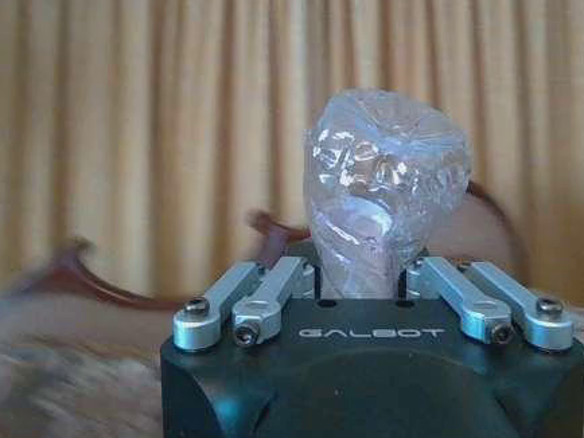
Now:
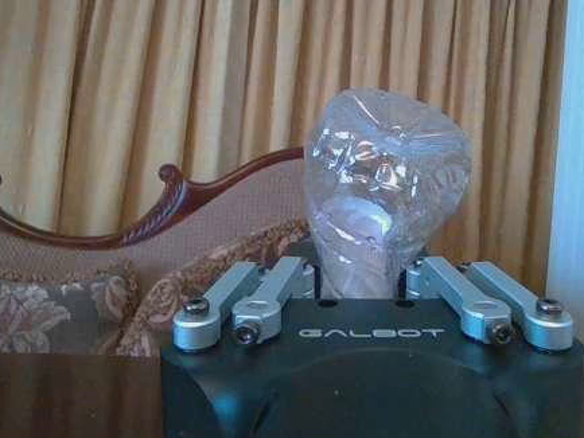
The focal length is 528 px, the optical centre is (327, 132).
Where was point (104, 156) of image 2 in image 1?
[191, 204]
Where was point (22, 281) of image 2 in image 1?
[116, 354]
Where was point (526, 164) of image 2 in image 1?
out of view
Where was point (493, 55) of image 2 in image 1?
out of view
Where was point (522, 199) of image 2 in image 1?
out of view
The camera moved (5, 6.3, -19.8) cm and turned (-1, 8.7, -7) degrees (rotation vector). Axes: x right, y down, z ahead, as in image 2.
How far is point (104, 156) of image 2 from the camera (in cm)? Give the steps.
Match in image 1: (191, 204)
Lens distortion: small
Corrected for the turn = (191, 204) rotated by (1, -8.7, 7) degrees = (94, 175)
Disparity in y = 175 - 156 = 19 px
Pixels from centre = 175 - 132 = 43 px
Depth = (focal length * move down - pixels from centre * move ahead) / disparity = (528 * 6.3 - 43 * (-19.8)) / 19 = (3326.4 - (-851.4)) / 19 = 4177.8 / 19 = 219.9 cm
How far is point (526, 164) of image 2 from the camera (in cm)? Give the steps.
Match in image 1: out of view, so can't triangulate
Estimated depth: about 263.5 cm
